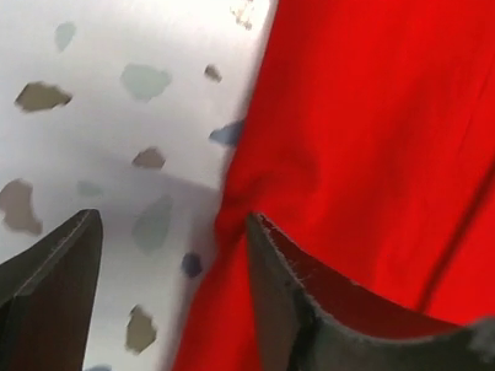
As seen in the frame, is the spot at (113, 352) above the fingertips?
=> No.
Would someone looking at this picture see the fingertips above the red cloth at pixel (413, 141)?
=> No.
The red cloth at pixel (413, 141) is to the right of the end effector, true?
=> yes
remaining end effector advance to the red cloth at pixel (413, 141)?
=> 0.030 metres more.
